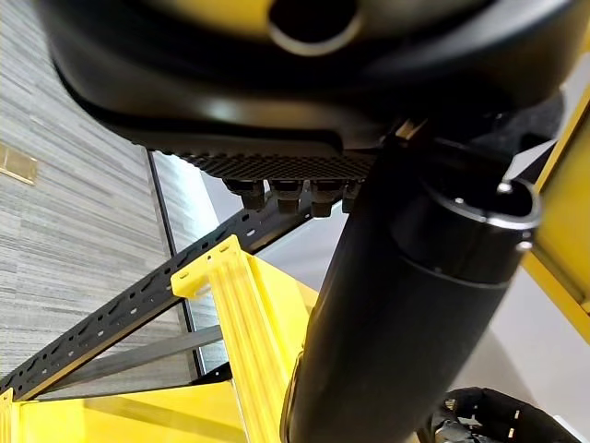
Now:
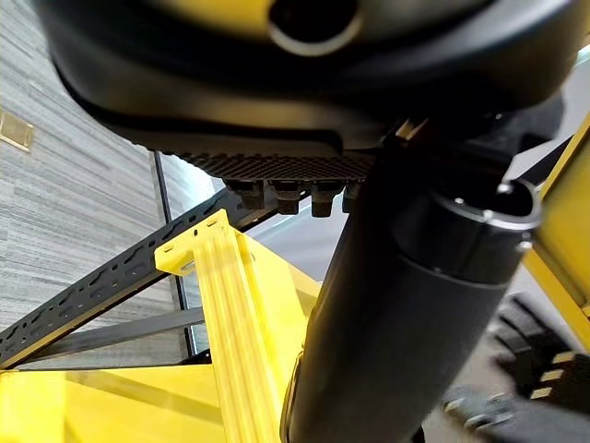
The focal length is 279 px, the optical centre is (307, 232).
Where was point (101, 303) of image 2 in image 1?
[121, 330]
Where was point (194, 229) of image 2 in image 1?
[208, 255]
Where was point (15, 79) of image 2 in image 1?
[16, 115]
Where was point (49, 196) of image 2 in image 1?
[55, 226]
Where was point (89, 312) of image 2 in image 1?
[110, 339]
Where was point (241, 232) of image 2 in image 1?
[252, 254]
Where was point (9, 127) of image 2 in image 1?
[13, 162]
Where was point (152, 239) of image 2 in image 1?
[167, 267]
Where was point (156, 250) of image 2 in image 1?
[172, 277]
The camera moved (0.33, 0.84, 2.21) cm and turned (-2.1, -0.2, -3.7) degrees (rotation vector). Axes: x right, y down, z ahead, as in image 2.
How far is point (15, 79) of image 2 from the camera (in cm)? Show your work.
Match in image 1: (16, 115)
Lens distortion: too large to triangulate
Depth by eye: about 80.6 cm
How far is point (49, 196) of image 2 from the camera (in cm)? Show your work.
Match in image 1: (55, 226)
Lens distortion: small
Corrected for the turn = (55, 226) rotated by (2.1, 0.2, 3.7) degrees = (57, 200)
Disparity in x = 57 - 49 = 8 px, too small to triangulate
Depth by eye: about 76.8 cm
